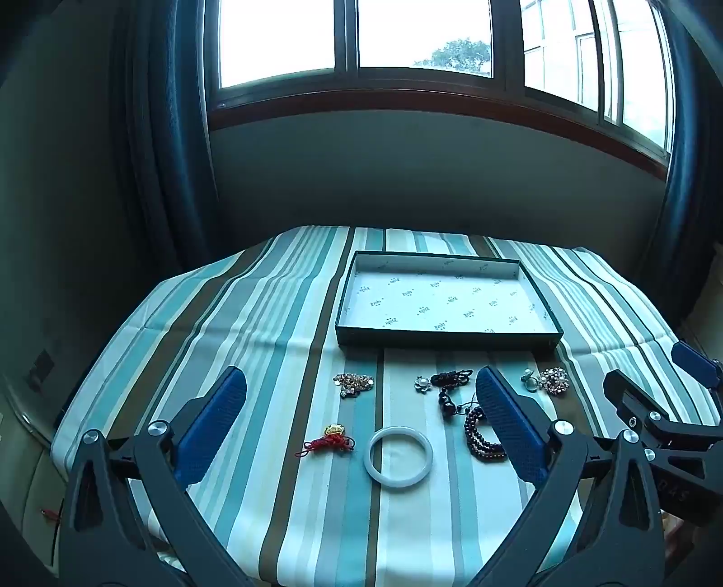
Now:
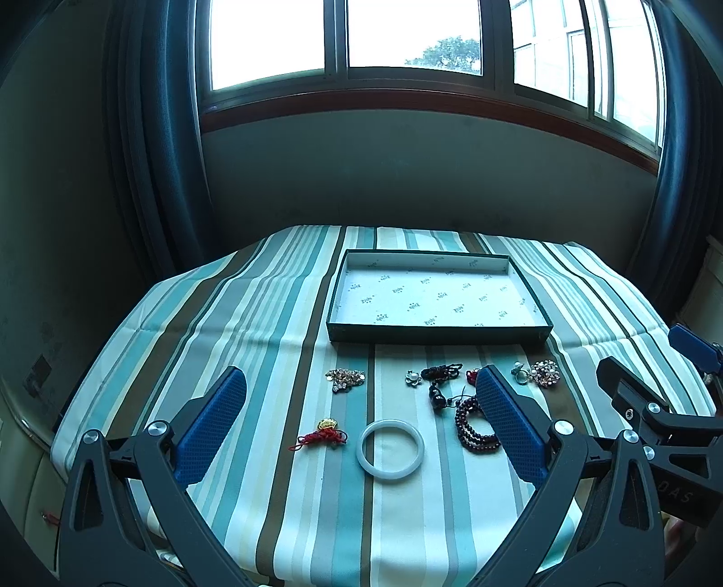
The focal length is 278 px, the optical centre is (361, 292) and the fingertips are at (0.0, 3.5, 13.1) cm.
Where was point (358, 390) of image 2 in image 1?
[366, 396]
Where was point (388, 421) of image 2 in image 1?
[397, 428]
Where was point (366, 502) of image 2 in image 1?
[373, 510]
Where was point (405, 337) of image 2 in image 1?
[414, 342]
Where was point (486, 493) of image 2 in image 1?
[494, 502]
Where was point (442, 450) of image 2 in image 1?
[451, 458]
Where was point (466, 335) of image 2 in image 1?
[476, 341]
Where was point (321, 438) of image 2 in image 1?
[327, 444]
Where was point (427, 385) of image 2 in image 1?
[437, 391]
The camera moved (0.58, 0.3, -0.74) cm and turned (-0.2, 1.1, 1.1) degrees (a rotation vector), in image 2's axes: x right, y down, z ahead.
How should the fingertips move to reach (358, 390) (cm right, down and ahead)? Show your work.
Match in image 1: (366, 396)
Lens distortion: small
Without the rotation = (366, 396) rotated by (0.2, -1.1, -1.1) degrees = (363, 395)
Parallax in x = 363 − 358 = 5 px, too small to triangulate
Depth ≈ 31.6 cm
Right of the camera ≈ -0.4 cm
Down from the camera ≈ 11.7 cm
Offset = (right, down, depth) − fingertips = (-0.4, 11.7, 31.6) − (0.0, 3.5, 13.1) = (-0.4, 8.2, 18.5) cm
Between the fingers? no
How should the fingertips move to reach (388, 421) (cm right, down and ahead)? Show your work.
Match in image 1: (397, 428)
Lens distortion: small
Without the rotation = (397, 428) rotated by (0.2, -1.1, -1.1) degrees = (394, 426)
Parallax in x = 394 − 388 = 6 px, too small to triangulate
Depth ≈ 27.2 cm
Right of the camera ≈ 2.9 cm
Down from the camera ≈ 13.8 cm
Offset = (right, down, depth) − fingertips = (2.9, 13.8, 27.2) − (0.0, 3.5, 13.1) = (2.9, 10.3, 14.1) cm
Between the fingers? no
